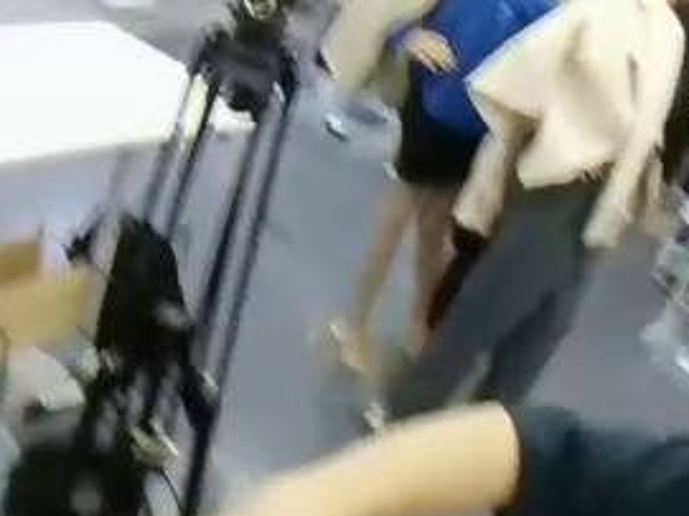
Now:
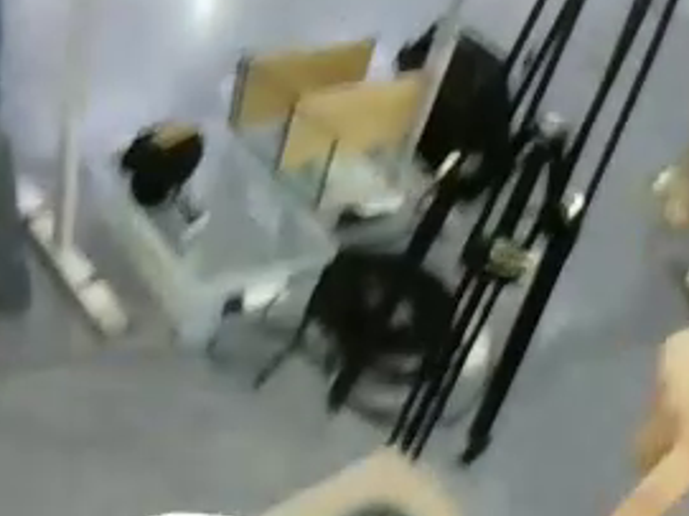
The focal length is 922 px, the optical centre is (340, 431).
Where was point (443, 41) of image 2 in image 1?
[107, 229]
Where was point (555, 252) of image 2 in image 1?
[200, 432]
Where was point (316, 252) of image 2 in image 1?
[1, 451]
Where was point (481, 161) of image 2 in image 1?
[123, 350]
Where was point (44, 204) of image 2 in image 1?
out of view
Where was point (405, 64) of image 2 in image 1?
[75, 255]
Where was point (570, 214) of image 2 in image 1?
[209, 395]
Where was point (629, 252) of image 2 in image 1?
[308, 404]
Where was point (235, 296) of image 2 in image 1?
out of view
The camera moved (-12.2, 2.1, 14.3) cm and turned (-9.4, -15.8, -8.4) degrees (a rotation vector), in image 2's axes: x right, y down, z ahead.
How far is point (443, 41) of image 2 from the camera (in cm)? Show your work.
Match in image 1: (107, 229)
Lens distortion: too large to triangulate
Depth ≈ 210.9 cm
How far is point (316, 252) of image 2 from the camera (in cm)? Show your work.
Match in image 1: (1, 451)
Lens distortion: too large to triangulate
Depth ≈ 199.6 cm
